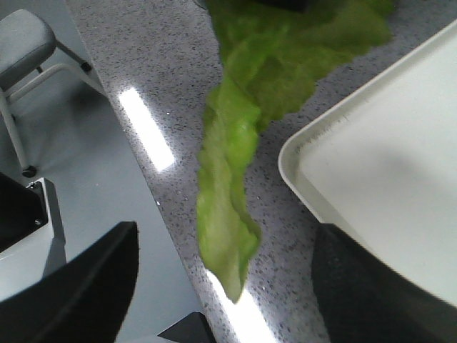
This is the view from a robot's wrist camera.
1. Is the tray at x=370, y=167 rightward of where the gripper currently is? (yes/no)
yes
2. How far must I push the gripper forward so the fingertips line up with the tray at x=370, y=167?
16.7 centimetres
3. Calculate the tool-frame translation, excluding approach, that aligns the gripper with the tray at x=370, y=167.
right: 11.8 centimetres and down: 3.9 centimetres
